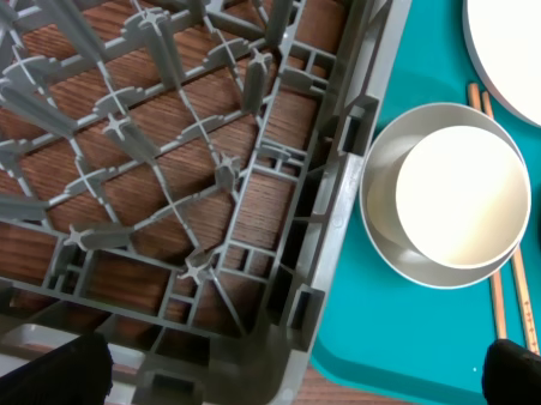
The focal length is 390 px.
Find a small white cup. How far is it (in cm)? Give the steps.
Pixel: (450, 195)
Opposite edges: (402, 247), (516, 153)
Apparent size = √((516 − 402)² + (247 − 153)²) = 148 px
True size ≈ 7.9 cm
Distance = focal length × true size / apparent size = 390 × 7.9 / 148 = 20.8 cm
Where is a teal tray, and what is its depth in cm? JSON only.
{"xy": [406, 337], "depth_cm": 29.2}
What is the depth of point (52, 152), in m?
0.252
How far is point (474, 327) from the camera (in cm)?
30.2
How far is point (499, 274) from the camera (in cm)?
30.2
